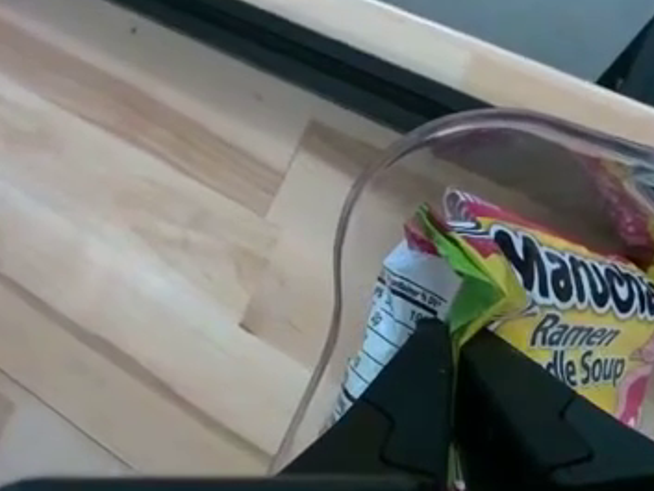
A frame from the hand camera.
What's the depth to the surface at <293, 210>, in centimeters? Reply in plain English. It's 24.2 centimetres away.
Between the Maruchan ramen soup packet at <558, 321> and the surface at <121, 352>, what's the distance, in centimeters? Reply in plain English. That's roughly 20.5 centimetres.
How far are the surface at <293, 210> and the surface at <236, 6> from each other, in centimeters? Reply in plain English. Approximately 8.3 centimetres.
